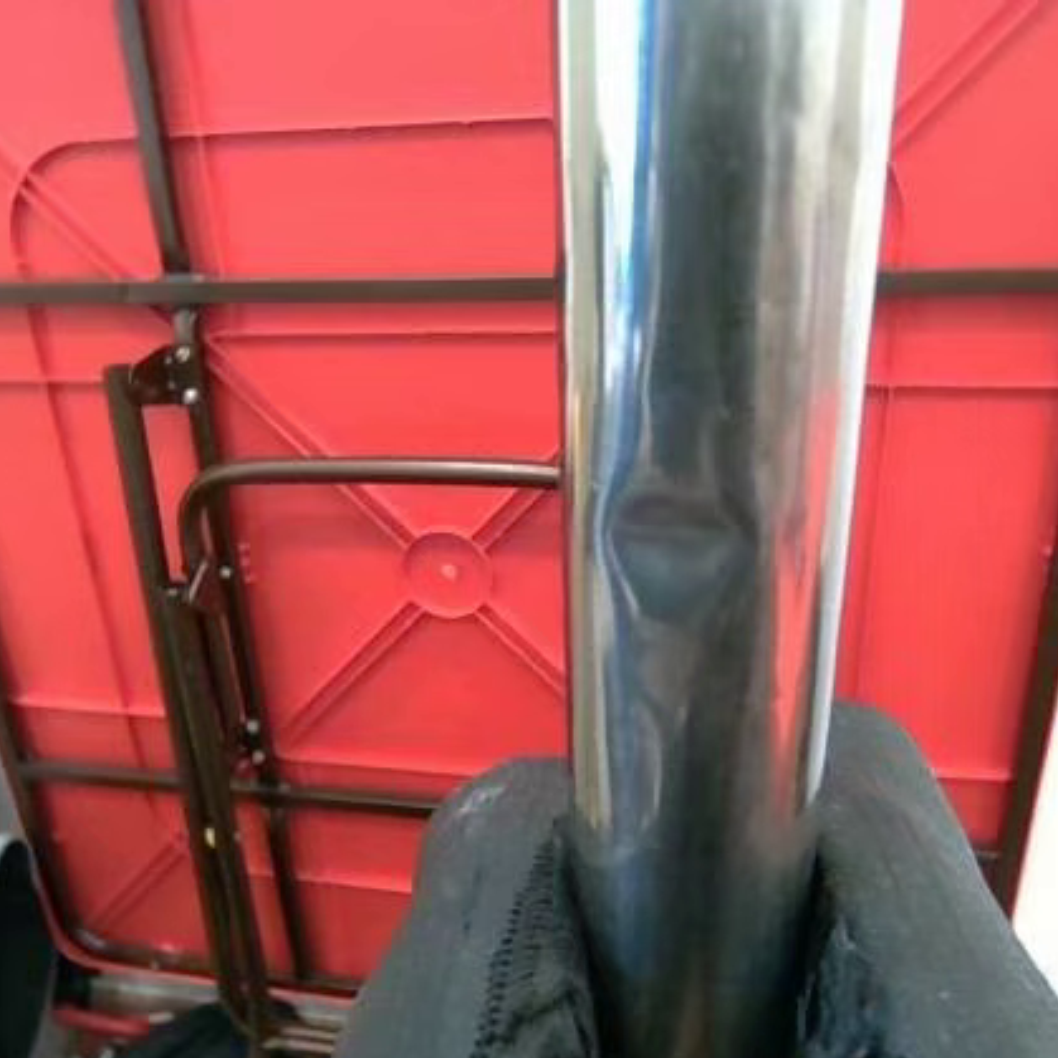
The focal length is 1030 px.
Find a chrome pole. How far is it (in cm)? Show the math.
Pixel: (723, 119)
Edges: (571, 604), (839, 604)
Span in pixels = 839 - 571 = 268 px
Physical span: about 1.7 cm
Distance from the camera = focal length * physical span / span in pixels = 1030 * 1.7 / 268 = 6.5 cm
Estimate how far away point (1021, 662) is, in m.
0.728
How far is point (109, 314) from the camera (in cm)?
73.9
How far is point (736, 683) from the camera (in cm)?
6.3
